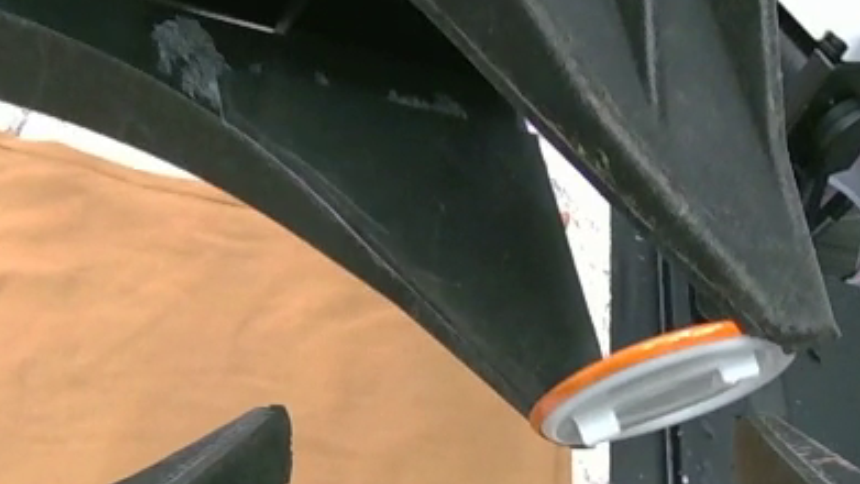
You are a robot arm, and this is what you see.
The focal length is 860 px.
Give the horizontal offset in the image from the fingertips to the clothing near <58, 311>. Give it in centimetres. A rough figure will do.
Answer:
Estimate: 21 centimetres left.
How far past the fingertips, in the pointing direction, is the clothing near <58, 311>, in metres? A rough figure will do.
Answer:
Something like 0.17 metres.
